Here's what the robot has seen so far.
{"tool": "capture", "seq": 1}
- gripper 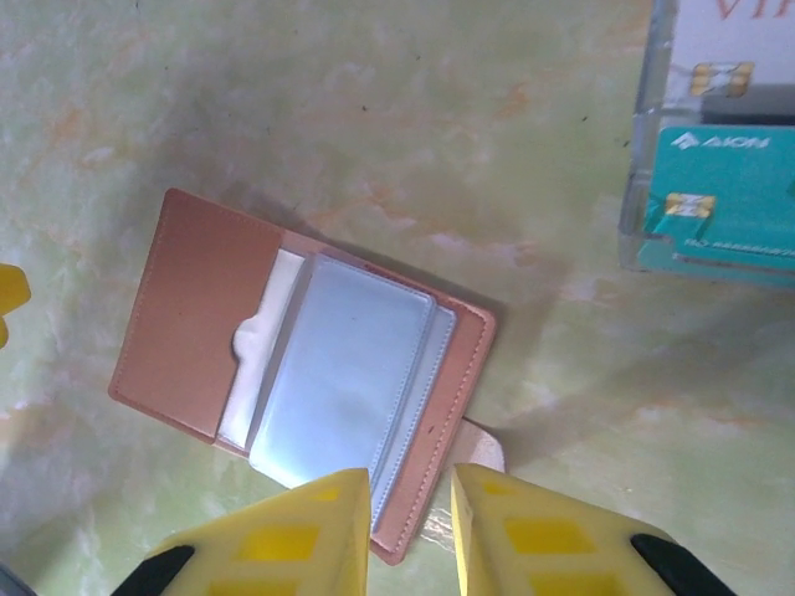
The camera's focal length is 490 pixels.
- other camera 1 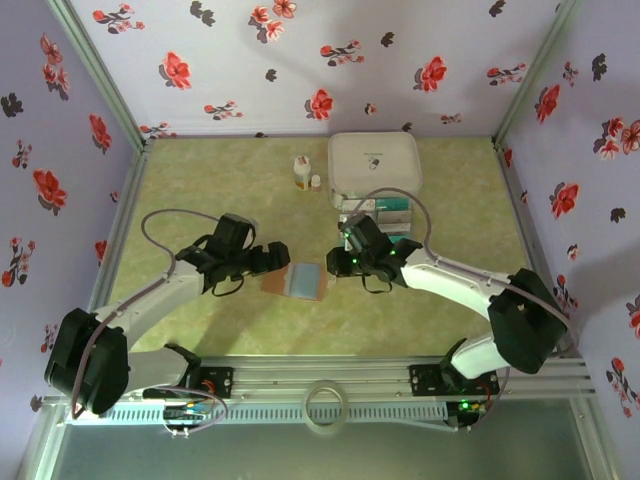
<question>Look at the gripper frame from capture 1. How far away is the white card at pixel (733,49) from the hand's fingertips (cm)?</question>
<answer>11.4 centimeters</answer>
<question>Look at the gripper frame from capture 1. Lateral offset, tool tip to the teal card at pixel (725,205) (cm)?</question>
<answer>right by 8.2 centimeters</answer>
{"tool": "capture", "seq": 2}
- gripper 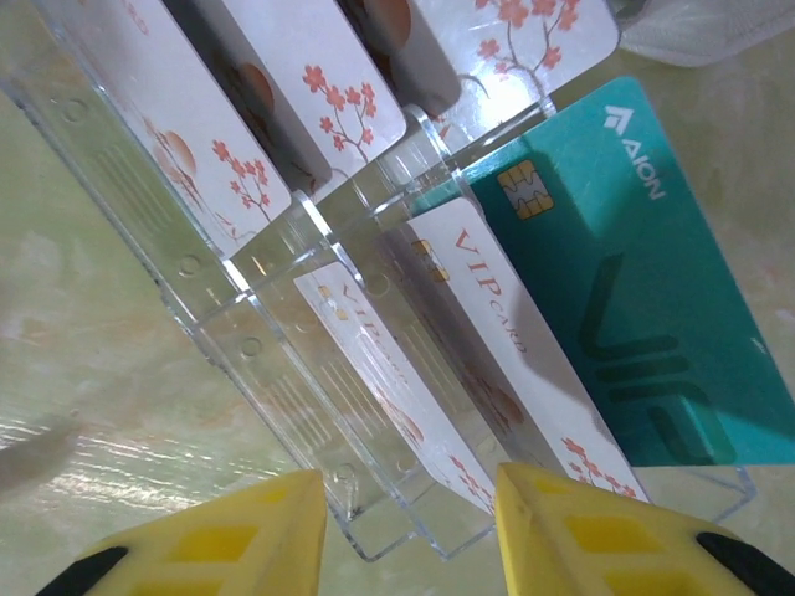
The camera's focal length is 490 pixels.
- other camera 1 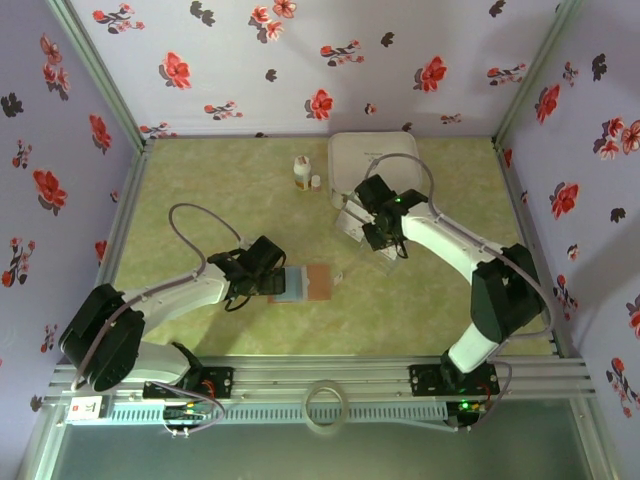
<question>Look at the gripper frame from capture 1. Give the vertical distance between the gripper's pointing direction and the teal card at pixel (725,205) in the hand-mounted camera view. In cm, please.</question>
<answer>up by 4.2 centimeters</answer>
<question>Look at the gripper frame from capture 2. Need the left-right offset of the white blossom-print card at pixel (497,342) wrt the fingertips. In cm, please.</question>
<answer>right by 2.0 centimeters</answer>
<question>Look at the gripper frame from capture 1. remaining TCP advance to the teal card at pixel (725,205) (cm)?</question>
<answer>5.3 centimeters</answer>
